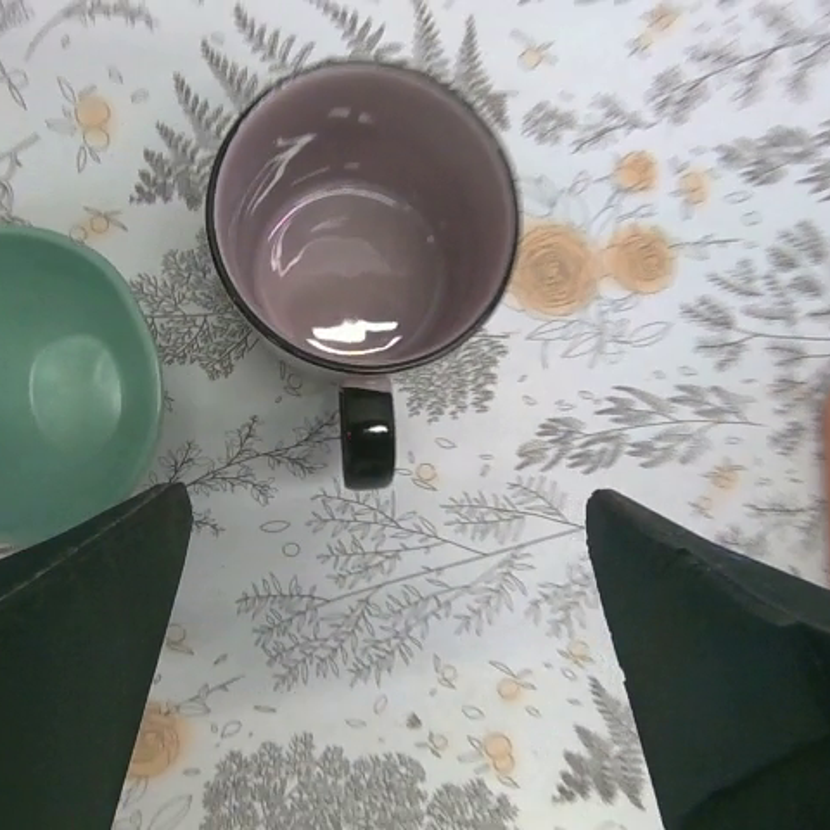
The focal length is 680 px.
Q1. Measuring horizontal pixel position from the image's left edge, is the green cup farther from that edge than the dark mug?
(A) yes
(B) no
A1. B

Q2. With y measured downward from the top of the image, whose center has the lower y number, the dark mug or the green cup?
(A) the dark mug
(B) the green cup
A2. A

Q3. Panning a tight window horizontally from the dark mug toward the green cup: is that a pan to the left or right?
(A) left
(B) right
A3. A

